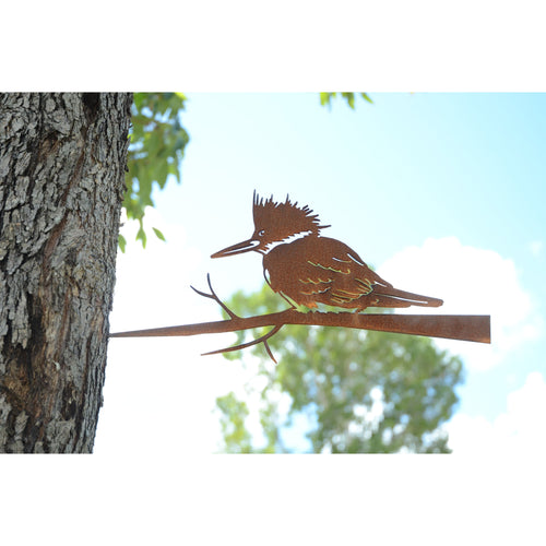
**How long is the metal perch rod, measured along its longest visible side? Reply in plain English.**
About 40.0 cm, I think.

